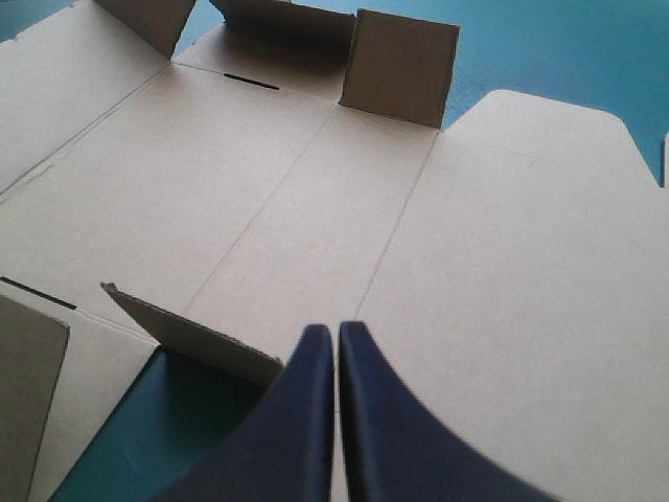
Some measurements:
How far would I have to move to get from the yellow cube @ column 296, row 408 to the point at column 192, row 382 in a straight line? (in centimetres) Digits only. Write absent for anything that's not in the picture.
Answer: absent
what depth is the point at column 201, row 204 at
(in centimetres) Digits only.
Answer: 38.6
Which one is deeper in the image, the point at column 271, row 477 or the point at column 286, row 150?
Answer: point at column 286, row 150
